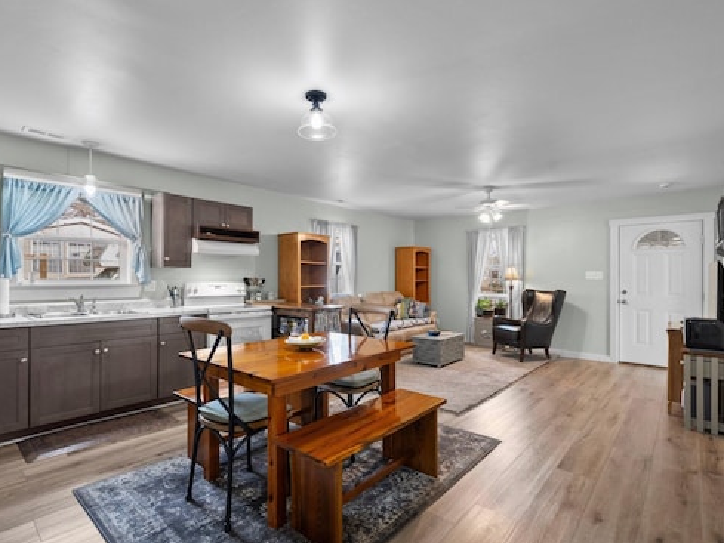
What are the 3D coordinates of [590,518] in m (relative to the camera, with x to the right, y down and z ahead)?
(1.23, 1.34, 2.12)

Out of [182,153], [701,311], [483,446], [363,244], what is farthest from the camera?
[363,244]

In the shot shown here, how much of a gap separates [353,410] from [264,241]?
3569 mm

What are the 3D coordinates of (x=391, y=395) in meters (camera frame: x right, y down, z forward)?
(0.20, 0.86, 2.67)

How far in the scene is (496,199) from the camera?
19.4 ft

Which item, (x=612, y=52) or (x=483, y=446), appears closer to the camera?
(x=612, y=52)

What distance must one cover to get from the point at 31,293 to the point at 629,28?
4741 mm

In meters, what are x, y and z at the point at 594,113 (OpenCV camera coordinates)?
(1.69, -1.15, 2.91)

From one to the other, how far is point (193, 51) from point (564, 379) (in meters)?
5.20

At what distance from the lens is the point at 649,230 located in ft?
19.0

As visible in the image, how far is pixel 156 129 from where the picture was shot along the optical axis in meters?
3.15

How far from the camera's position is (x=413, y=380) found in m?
4.72

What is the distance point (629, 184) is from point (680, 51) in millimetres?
3371

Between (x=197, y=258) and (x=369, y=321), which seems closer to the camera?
(x=197, y=258)

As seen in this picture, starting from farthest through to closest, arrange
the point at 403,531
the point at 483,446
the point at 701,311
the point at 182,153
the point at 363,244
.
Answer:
the point at 363,244, the point at 701,311, the point at 182,153, the point at 483,446, the point at 403,531

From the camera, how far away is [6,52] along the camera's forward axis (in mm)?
2057

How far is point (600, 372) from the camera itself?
5.40 m

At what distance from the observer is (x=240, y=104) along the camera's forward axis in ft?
8.92

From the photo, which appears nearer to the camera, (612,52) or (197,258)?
(612,52)

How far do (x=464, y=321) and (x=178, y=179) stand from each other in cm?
574

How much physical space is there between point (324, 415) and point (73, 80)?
2.82 m

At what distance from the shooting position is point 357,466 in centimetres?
259

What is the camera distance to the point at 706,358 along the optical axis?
334 centimetres
